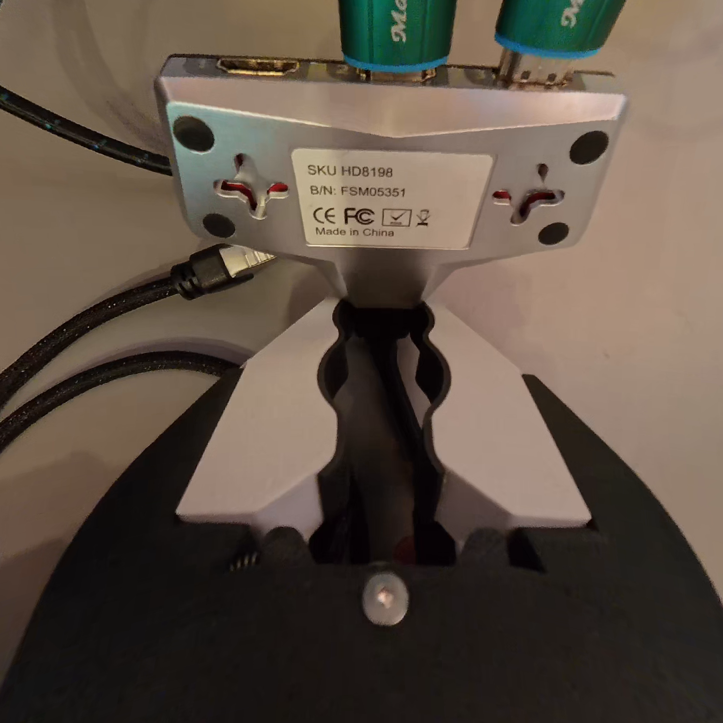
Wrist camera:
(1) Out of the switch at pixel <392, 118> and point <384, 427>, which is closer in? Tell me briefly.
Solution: The switch at pixel <392, 118> is in front.
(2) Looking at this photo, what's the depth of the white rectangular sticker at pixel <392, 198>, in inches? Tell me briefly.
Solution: 3.4 inches from the camera.
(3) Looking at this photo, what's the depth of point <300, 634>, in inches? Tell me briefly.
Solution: It's 2.0 inches away.
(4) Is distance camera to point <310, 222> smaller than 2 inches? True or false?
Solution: False.
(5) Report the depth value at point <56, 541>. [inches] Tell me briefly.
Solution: Around 5.8 inches.
